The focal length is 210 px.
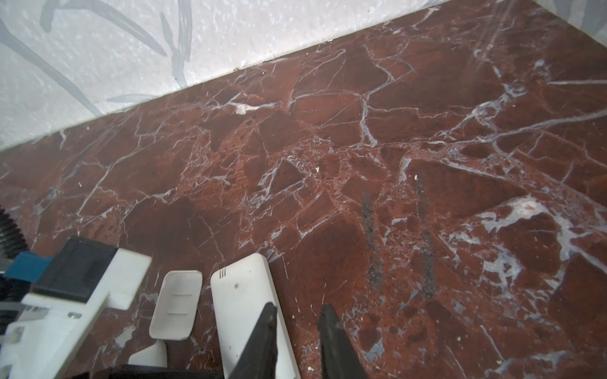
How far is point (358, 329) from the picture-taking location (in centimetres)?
17.0

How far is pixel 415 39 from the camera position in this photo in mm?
317

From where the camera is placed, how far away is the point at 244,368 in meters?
0.061

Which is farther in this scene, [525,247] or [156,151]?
[156,151]

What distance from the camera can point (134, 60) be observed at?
0.392 m

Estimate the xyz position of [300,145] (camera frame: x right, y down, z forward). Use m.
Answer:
(0.006, -0.055, 0.273)

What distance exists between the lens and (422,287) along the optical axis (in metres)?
0.174

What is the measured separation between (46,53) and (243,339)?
1.785 ft

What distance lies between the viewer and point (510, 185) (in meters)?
0.194

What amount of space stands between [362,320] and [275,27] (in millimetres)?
434

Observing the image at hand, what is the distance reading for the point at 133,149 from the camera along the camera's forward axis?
348mm

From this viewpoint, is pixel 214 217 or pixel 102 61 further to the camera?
pixel 102 61

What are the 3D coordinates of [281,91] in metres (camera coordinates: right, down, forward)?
(-0.022, -0.144, 0.331)

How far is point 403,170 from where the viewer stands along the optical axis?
0.225m

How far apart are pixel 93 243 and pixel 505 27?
493 mm

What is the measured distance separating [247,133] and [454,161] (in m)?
0.251

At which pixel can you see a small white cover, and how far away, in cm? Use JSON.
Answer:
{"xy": [175, 305], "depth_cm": 20.6}

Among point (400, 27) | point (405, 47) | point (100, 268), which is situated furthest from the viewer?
point (400, 27)
